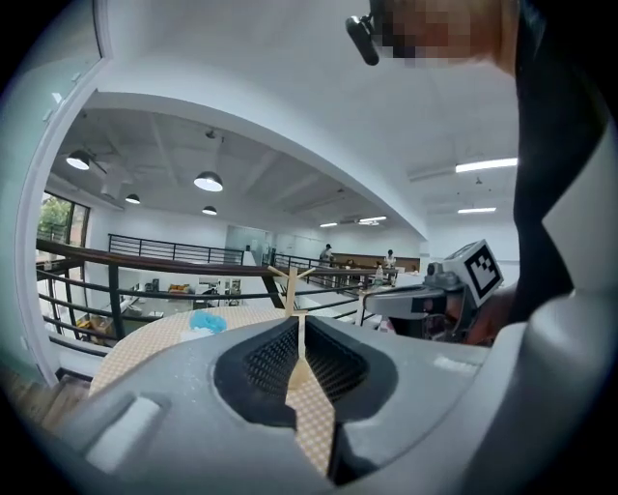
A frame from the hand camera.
- farther from viewpoint the point at [417, 184] vs the point at [409, 296]: point at [417, 184]
- direct distance the point at [381, 300]–the point at [409, 296] (centimetres): 4
- camera depth of the point at [364, 260] (centimetres): 601
